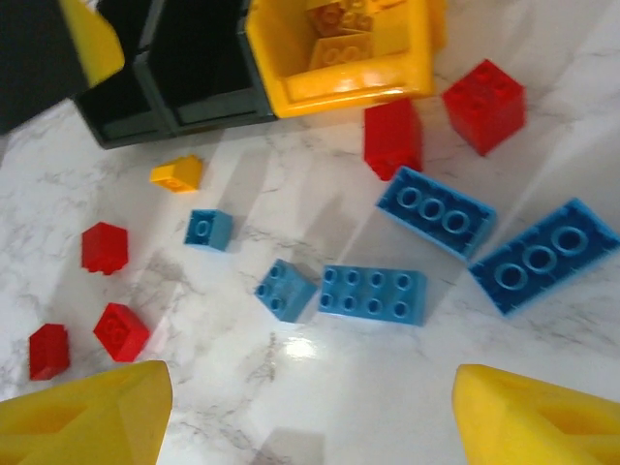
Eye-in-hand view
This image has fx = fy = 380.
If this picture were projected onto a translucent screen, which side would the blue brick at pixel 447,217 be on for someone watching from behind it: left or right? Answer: left
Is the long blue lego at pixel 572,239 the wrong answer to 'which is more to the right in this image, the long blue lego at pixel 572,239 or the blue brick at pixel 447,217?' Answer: no
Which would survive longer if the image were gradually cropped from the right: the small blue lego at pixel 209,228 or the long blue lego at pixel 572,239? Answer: the small blue lego
